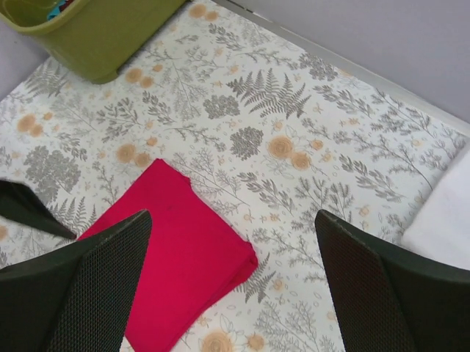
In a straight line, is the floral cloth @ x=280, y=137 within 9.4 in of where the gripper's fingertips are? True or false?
false
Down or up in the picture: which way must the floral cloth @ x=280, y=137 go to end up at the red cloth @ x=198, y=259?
down
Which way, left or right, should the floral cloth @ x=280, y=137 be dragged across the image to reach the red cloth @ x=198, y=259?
left
